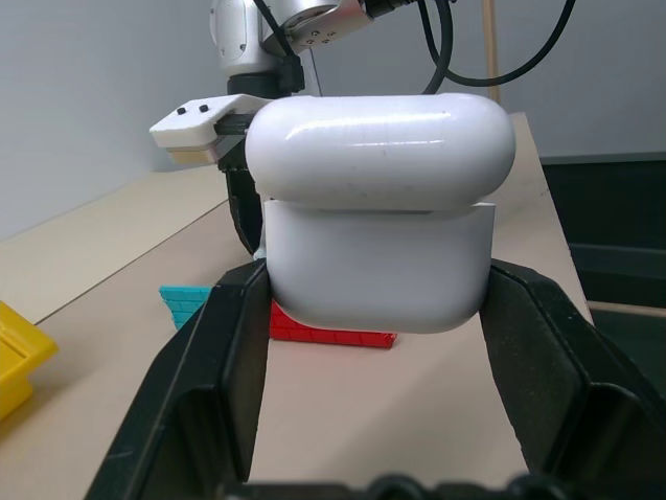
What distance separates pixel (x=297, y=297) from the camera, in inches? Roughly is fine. About 4 in.
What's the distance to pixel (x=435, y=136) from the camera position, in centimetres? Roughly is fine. About 7 cm.
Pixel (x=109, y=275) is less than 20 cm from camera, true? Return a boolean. False
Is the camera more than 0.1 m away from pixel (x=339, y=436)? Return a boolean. True
